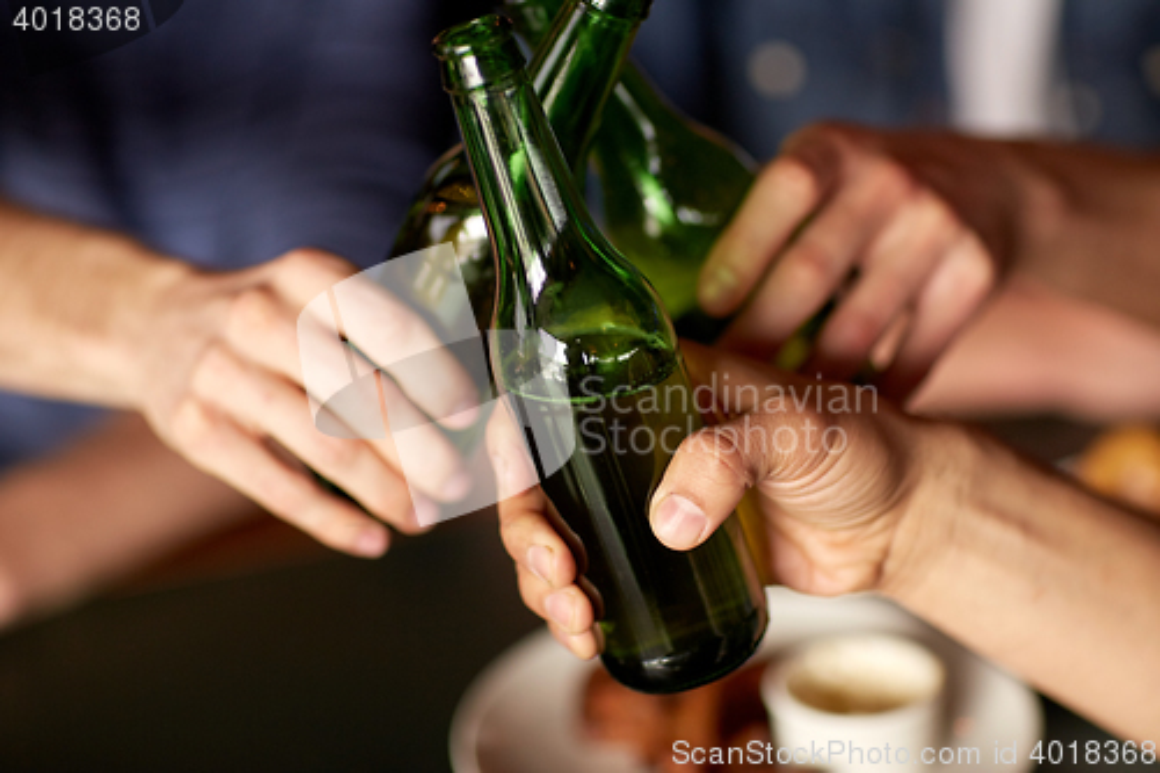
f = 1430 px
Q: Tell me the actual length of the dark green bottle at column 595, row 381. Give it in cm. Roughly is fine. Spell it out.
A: twenty-two centimetres
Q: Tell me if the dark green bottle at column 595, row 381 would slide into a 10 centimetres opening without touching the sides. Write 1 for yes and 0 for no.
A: 1
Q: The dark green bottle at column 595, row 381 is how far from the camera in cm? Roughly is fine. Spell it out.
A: forty-five centimetres
